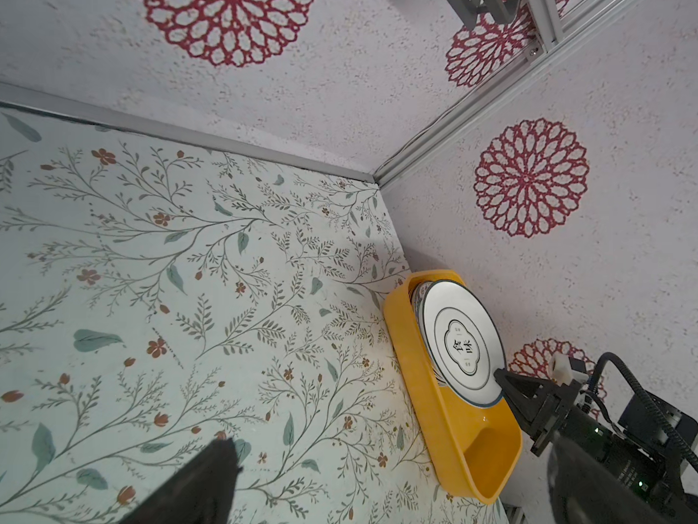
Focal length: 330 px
Q1. Tell me how far the end effector's fingertips are from the white plate at pixel column 463, row 341.
A1. The gap is 420 mm.

